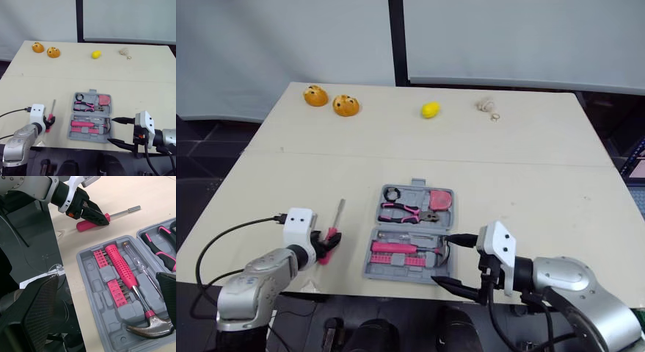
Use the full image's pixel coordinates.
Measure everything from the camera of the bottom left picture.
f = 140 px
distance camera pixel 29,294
Around 69 millimeters

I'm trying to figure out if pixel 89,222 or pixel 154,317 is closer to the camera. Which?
Pixel 154,317

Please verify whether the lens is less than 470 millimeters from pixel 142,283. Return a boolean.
True

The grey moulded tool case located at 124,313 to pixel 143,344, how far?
Around 43 millimeters

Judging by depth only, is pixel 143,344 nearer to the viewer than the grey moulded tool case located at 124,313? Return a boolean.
True

